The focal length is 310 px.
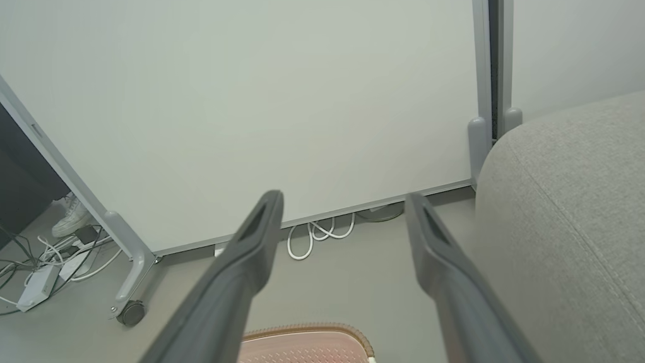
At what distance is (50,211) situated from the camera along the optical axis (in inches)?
65.55

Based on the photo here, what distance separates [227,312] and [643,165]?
363 millimetres

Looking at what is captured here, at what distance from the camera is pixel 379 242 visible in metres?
0.775

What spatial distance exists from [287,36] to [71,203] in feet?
4.657

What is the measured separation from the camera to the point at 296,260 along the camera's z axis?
817 millimetres

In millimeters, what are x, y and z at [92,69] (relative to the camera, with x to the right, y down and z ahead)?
(-458, -224, 635)

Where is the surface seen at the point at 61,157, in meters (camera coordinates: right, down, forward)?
(-0.615, -0.056, 0.752)

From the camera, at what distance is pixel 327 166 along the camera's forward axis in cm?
73.4

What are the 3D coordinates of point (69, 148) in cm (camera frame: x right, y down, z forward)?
(-58.4, -7.7, 73.8)

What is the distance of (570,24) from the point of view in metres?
0.538

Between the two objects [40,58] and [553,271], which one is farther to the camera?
[40,58]

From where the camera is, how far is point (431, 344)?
0.526 metres

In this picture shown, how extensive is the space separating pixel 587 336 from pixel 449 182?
560 mm

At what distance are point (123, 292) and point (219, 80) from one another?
0.597 meters

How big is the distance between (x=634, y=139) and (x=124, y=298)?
1.020 m

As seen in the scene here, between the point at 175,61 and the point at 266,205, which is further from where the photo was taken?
the point at 175,61

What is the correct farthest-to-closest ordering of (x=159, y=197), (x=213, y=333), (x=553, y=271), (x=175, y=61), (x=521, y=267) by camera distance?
1. (x=159, y=197)
2. (x=175, y=61)
3. (x=521, y=267)
4. (x=553, y=271)
5. (x=213, y=333)

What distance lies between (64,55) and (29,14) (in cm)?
8.5

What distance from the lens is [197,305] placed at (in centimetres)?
6.8

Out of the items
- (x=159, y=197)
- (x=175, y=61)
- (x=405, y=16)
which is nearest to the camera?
(x=405, y=16)

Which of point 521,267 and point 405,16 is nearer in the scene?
point 521,267

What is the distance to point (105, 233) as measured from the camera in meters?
1.229

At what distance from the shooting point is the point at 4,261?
1.238 m
